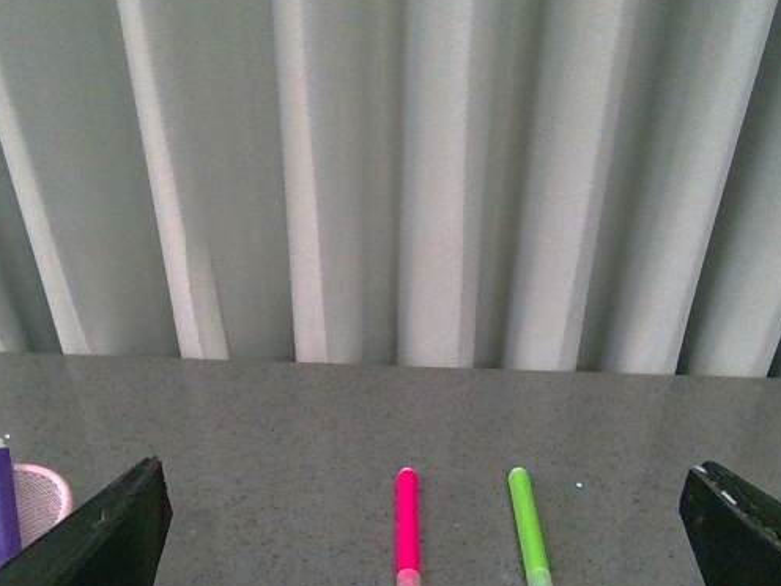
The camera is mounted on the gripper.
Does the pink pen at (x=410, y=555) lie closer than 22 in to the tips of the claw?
Yes

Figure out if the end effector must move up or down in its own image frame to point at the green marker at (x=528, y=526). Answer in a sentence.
In the camera picture, the jaws need to travel toward the green marker at (x=528, y=526) by going down.

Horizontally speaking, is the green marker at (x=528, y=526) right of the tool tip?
Yes

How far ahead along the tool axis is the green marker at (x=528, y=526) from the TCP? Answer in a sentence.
Looking down the gripper's axis, the fingertips are behind the green marker at (x=528, y=526) by 9.4 in.

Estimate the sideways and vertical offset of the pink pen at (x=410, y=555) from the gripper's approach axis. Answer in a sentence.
The alignment correction needed for the pink pen at (x=410, y=555) in the gripper frame is 0.9 in to the right and 10.4 in down.

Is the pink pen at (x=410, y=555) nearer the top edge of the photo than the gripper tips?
No.

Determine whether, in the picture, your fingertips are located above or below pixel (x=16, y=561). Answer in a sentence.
The fingertips appear above pixel (x=16, y=561) in the picture.

